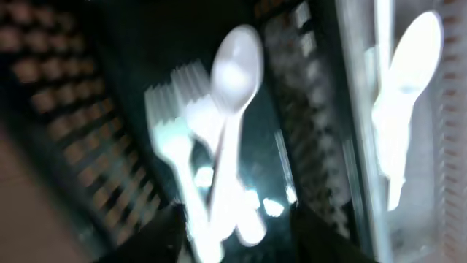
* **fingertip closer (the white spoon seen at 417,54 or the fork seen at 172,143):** The fork
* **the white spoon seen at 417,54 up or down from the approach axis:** Up
